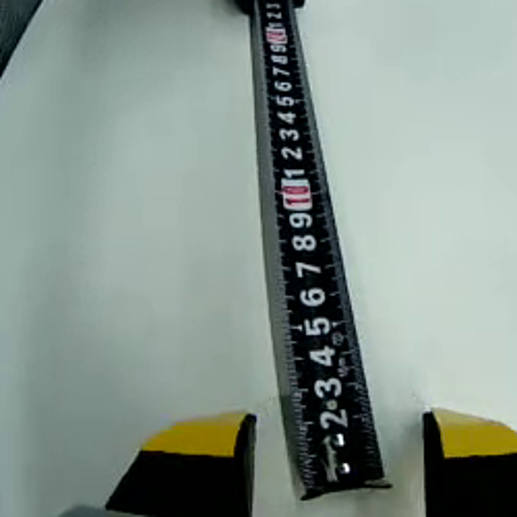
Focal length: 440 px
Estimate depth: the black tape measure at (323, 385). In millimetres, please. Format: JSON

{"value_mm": 129}

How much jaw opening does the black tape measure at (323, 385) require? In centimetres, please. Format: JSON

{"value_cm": 2.4}

